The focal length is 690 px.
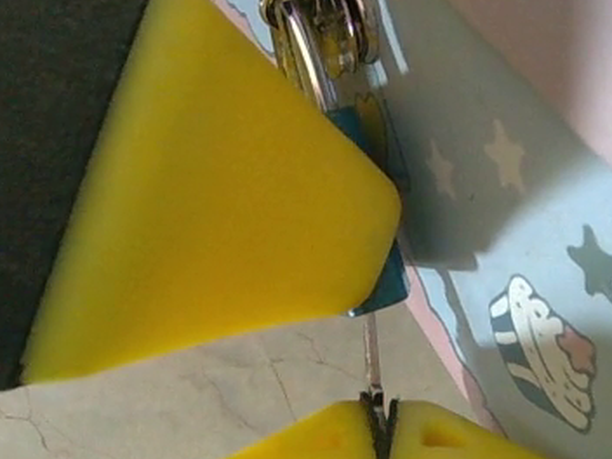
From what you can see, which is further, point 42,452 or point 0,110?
point 42,452

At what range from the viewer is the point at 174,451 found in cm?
18.9

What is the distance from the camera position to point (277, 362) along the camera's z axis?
7.26 inches

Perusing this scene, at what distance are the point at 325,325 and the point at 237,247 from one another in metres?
0.121

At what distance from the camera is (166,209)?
5.7cm

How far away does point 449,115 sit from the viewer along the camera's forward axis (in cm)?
7.3

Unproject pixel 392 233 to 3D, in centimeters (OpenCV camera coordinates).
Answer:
(1.0, 0.0, 7.9)

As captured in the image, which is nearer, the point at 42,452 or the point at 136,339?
the point at 136,339

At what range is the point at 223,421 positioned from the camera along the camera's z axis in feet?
0.609

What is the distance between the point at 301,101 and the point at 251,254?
0.015m

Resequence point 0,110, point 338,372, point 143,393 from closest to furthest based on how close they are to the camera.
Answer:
1. point 0,110
2. point 338,372
3. point 143,393

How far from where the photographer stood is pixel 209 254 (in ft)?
0.203

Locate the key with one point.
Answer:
(374, 365)

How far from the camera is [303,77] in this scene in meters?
0.091

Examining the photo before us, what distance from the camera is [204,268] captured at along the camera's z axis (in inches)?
2.45

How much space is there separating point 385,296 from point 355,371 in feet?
0.305

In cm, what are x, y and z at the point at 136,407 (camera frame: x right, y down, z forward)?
(-4.7, 4.9, 19.9)
